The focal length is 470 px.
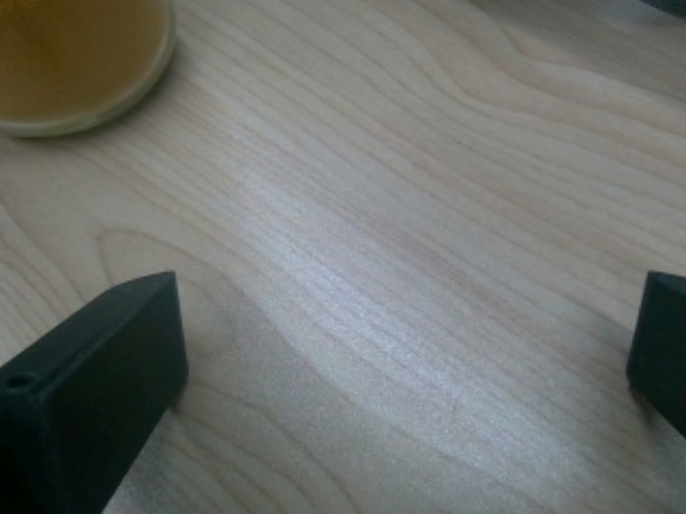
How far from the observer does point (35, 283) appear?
0.320ft

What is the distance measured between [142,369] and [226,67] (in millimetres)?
88

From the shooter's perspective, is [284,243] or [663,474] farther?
[284,243]

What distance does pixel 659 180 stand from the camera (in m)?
0.101

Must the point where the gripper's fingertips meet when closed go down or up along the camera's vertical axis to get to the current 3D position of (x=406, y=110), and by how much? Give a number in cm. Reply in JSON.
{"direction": "up", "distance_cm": 4.3}

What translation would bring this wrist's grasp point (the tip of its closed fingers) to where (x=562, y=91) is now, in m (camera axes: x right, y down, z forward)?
(0.041, -0.049, 0.003)

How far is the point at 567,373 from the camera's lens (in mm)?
83

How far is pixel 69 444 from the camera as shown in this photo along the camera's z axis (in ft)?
0.172

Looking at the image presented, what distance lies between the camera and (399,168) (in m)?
0.106

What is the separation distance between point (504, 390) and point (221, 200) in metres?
0.070

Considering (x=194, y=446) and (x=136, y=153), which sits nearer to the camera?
(x=194, y=446)

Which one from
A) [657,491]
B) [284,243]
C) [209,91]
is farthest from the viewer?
[209,91]

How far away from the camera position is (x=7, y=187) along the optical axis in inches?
4.30

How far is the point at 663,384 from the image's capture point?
7.0cm

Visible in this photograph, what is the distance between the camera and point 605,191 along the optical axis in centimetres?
10.0

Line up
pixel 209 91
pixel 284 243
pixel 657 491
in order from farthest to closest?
pixel 209 91
pixel 284 243
pixel 657 491

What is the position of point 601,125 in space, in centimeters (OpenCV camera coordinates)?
(6.2, -3.2, 10.9)

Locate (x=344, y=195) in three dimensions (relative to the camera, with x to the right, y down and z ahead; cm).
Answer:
(0.0, -1.3, 10.3)

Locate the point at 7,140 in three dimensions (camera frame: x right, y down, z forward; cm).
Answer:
(-8.1, -2.8, 11.6)

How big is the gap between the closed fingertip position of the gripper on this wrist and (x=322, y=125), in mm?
43

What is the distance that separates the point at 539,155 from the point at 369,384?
0.065 m

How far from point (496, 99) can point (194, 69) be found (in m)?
0.078

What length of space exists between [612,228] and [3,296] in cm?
12.6

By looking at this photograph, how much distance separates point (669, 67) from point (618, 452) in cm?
10.0

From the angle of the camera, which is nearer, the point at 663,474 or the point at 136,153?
the point at 663,474

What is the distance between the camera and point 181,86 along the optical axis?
0.121m

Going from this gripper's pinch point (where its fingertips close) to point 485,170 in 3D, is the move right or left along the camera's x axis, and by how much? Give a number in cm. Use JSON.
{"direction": "right", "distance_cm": 1.8}
